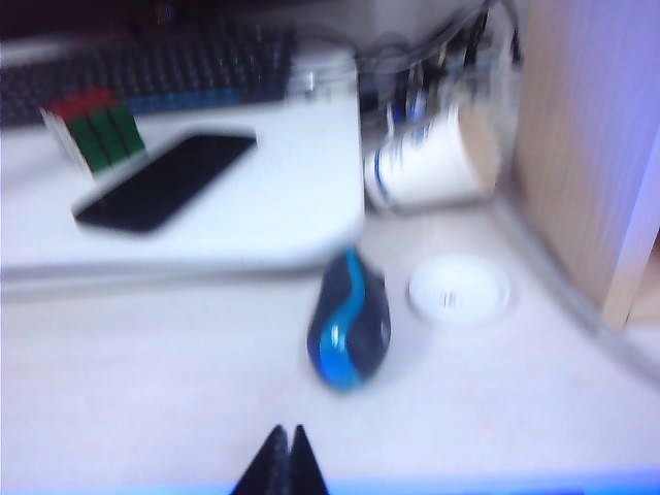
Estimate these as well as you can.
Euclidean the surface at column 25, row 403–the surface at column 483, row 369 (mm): 297
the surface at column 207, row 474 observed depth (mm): 254
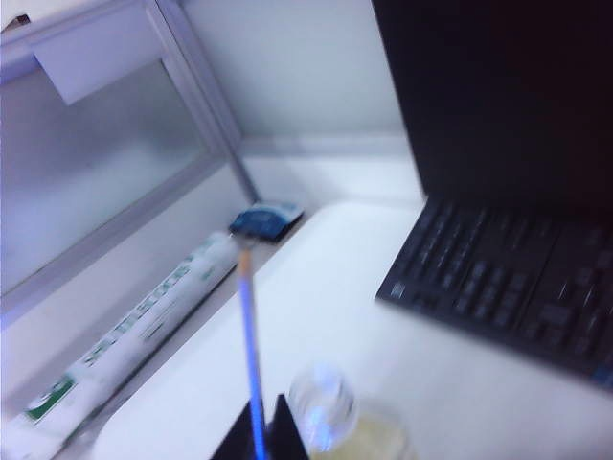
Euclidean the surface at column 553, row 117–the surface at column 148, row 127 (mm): 606
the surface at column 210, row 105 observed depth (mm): 769
